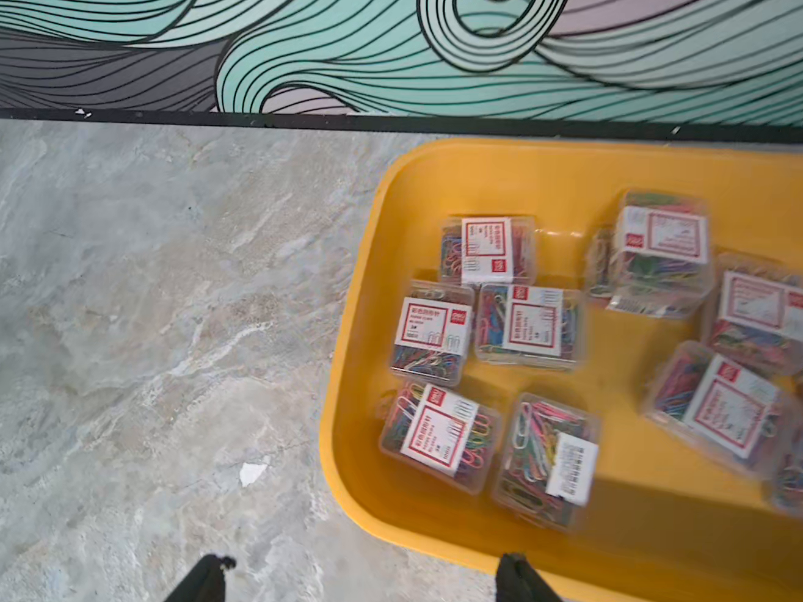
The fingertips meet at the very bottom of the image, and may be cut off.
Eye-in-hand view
Q1. The yellow plastic tray at (681,554) - right of the hand or not? Answer yes or no.
A1. yes

Q2. What depth would a depth sensor at the camera report for the yellow plastic tray at (681,554)? Measure in inches.
A2. It's 9.8 inches away.

